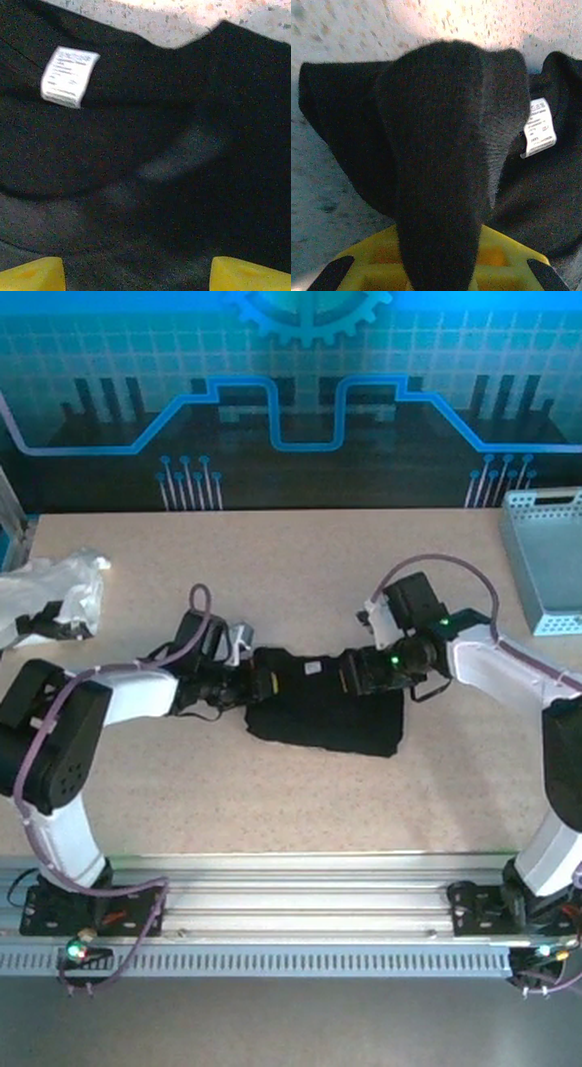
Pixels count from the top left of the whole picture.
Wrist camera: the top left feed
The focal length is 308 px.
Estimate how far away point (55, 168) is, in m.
0.170
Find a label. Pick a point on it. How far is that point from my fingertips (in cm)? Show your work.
Where the fingertips would meet: pixel (136, 272), depth ~ 9.3 cm
Label: pixel (69, 74), depth ~ 15.3 cm
Ahead = object depth - fingertip depth = 15.3 - 9.3 = 6.0 cm
Right of the fingertips ~ -3.3 cm
Down from the fingertips ~ -7.6 cm
Distance = sqrt(ahead**2 + right**2 + down**2) = sqrt(6.0**2 + (-3.3)**2 + (-7.6)**2) = 10.2 cm
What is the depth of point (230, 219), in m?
0.144
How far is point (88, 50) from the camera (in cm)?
15.4
